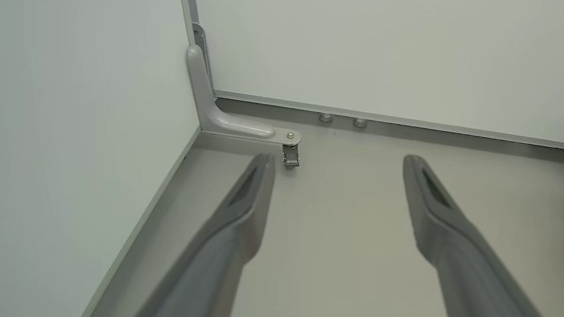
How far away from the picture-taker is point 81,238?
16.68 inches

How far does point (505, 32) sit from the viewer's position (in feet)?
1.980

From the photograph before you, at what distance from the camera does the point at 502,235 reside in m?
0.630

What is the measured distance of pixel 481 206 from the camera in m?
0.689

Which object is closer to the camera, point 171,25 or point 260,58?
point 171,25

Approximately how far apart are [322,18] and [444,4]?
9.74 inches

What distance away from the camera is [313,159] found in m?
0.810

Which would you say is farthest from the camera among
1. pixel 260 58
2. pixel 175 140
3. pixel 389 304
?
pixel 260 58

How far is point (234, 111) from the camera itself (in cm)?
94.4

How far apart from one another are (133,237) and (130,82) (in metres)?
0.243

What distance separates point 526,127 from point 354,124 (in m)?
0.454

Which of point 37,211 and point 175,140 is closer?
point 37,211

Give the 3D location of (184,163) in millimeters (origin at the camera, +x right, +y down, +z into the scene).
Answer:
(-226, 13, 797)

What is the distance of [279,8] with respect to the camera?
27.11 inches

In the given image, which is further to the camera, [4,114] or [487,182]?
[487,182]

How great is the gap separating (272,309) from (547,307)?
1.675ft

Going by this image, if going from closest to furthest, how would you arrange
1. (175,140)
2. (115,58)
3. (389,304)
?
(115,58) → (389,304) → (175,140)

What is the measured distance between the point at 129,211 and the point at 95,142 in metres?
0.138

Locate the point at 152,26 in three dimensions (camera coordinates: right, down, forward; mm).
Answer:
(-193, -199, 516)

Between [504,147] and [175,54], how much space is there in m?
0.887

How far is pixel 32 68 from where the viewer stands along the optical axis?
0.331 metres

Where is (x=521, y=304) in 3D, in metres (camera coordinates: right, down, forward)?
(0.052, 0.032, 0.060)

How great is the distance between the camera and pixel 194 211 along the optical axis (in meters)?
0.692
